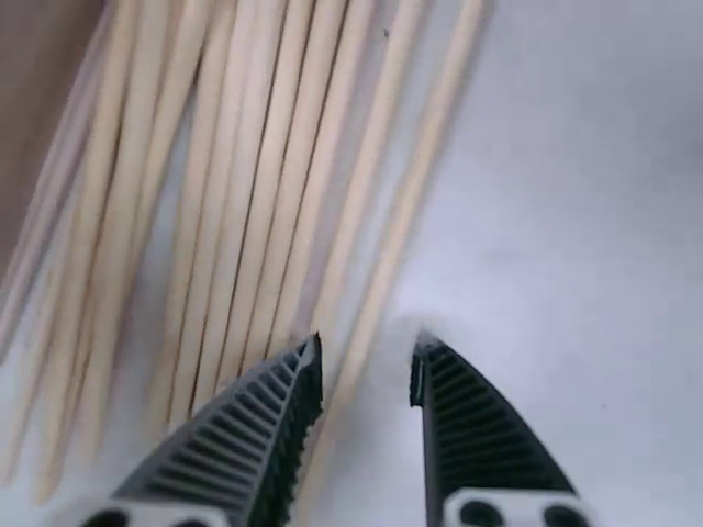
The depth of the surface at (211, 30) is eleven centimetres.
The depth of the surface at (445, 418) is ten centimetres.
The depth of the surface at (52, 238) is thirteen centimetres.
